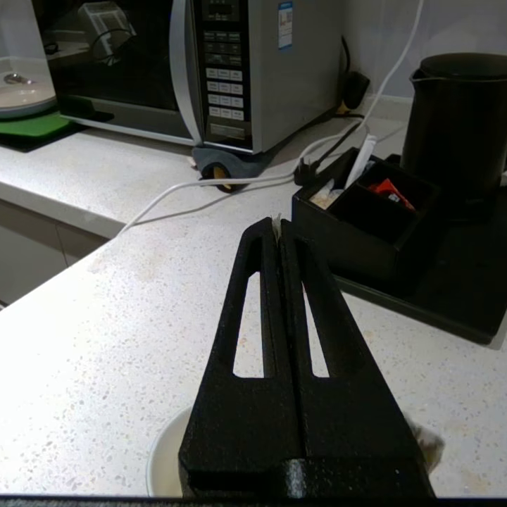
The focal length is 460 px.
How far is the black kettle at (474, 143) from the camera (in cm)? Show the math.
Actual size ≈ 19.5 cm
Opposite edges: (466, 217), (485, 54)
Size in the image = √((485 − 466)² + (217 − 54)²) = 164 px
Depth = focal length × actual size ÷ size in the image = 460 × 19.5 ÷ 164 = 54.7 cm
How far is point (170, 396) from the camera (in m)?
0.396
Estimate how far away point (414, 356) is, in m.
0.419
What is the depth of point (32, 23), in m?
1.357
